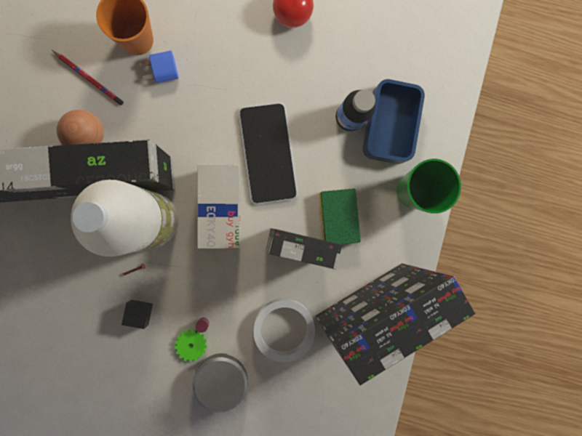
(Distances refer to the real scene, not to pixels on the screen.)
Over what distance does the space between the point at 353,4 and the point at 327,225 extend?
37.2 cm

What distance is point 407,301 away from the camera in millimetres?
629

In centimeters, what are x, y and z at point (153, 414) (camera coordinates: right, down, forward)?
(-22.0, 31.4, 80.9)

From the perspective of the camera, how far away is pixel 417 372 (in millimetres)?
1484

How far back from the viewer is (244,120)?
81.8cm

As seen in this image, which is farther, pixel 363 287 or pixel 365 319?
pixel 363 287

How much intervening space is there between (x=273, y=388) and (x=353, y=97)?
0.476 meters

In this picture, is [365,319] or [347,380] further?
[347,380]

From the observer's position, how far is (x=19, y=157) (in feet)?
2.043

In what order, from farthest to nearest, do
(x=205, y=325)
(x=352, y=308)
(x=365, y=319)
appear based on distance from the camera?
(x=205, y=325)
(x=352, y=308)
(x=365, y=319)

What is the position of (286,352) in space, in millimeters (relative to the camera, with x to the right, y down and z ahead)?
(-8, 217, 817)

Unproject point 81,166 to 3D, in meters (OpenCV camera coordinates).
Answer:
(-0.260, -0.063, 0.628)

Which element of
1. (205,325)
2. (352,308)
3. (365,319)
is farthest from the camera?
(205,325)

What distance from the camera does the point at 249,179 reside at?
2.682 feet

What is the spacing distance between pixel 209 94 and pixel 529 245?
1129mm

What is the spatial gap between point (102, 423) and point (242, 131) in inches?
20.24

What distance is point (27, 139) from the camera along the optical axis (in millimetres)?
800

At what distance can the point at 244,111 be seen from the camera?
819mm

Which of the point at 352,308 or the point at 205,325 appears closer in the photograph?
the point at 352,308

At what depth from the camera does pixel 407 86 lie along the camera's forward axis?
0.814 metres

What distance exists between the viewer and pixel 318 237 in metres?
0.833

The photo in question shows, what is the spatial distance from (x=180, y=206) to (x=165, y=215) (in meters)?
0.123

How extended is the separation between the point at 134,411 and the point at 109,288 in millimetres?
200
